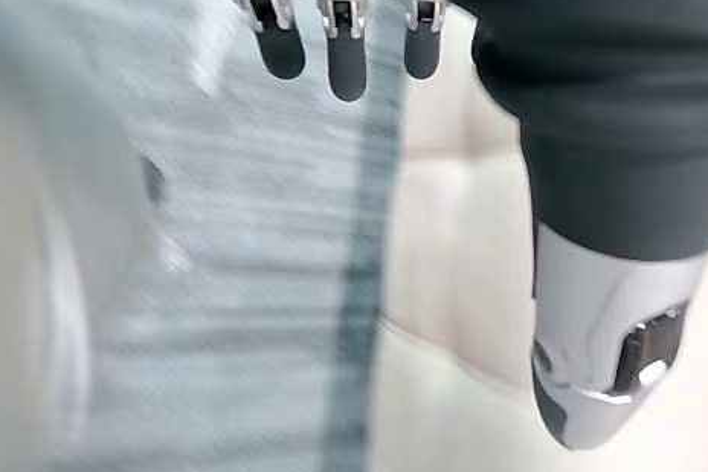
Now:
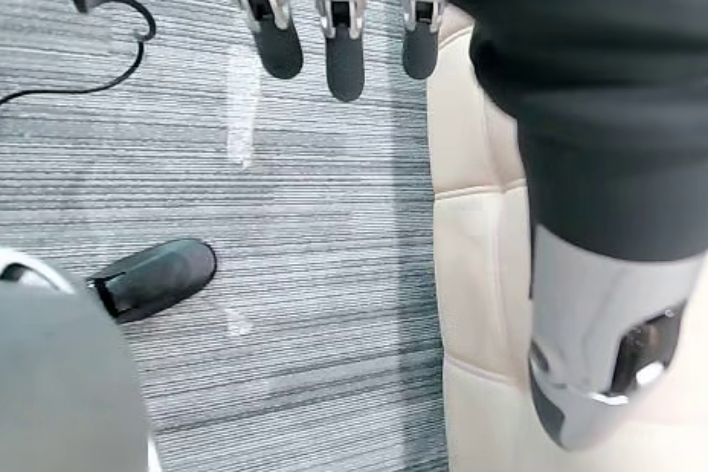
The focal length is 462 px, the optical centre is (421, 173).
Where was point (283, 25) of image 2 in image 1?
on the gripper
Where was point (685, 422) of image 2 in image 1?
hidden
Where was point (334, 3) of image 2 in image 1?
on the gripper
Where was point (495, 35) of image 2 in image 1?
on the gripper
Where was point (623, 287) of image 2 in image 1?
on the gripper
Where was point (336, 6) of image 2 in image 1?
on the gripper
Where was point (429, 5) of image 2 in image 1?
on the gripper
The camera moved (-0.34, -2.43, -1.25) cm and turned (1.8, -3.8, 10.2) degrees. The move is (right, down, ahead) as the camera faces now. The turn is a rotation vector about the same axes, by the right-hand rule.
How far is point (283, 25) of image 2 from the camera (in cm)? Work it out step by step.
Same point in image 1: it moves with the camera, so can't triangulate
Depth ≈ 15.3 cm
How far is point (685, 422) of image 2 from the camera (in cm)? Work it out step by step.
Same point in image 1: hidden, so can't triangulate
Depth ≈ 33.1 cm
